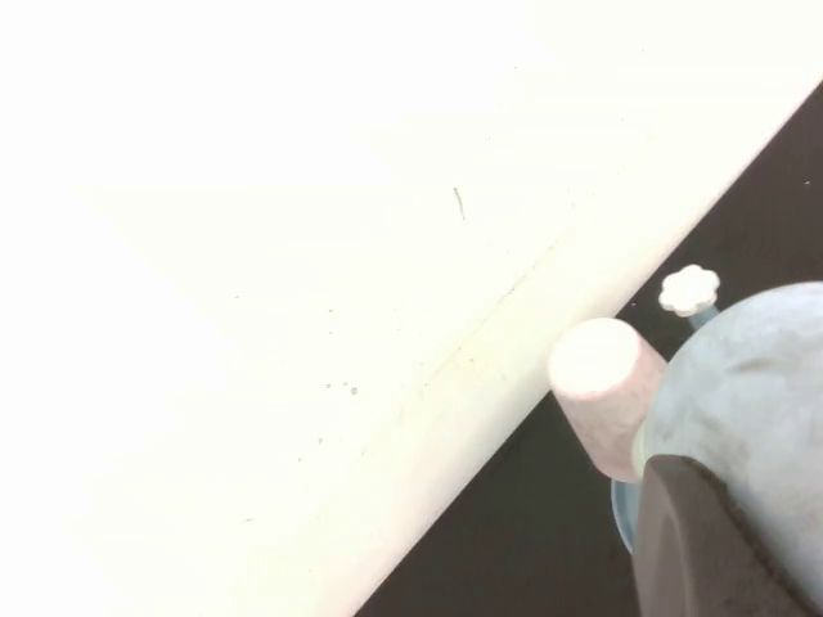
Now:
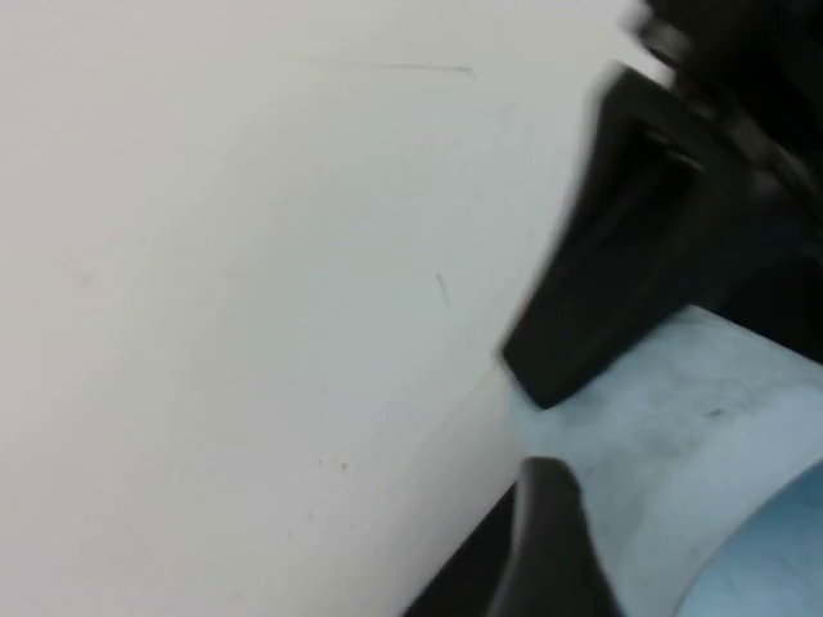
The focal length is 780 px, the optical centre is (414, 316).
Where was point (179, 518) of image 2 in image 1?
[184, 443]
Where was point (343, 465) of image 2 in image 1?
[355, 391]
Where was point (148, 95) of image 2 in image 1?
out of view
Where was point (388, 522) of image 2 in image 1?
[404, 448]
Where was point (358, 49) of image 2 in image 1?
out of view
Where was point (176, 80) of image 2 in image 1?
out of view
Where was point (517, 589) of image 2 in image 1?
on the gripper
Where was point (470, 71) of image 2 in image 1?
out of view
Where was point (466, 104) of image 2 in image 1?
out of view
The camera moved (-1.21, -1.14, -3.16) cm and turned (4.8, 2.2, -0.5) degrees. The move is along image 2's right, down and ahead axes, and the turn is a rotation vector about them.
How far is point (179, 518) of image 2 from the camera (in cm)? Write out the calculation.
Match in image 1: (184, 443)
Lens distortion: small
Corrected for the turn = (184, 443) rotated by (-4.8, -2.2, 0.5) degrees = (145, 511)
Shift in x = 145 − 179 = -34 px
Pixels from centre = 145 − 414 = -269 px
Depth = (focal length × move right − pixels from centre × move ahead) / shift = (780 × (-1.21) − (-269) × (-3.16)) / (-34) = (-943.8 − 850.04) / (-34) = -1793.84 / (-34) = 52.8 cm
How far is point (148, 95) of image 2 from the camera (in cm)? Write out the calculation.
Match in image 1: out of view, so can't triangulate
Depth by eye ≈ 44.3 cm
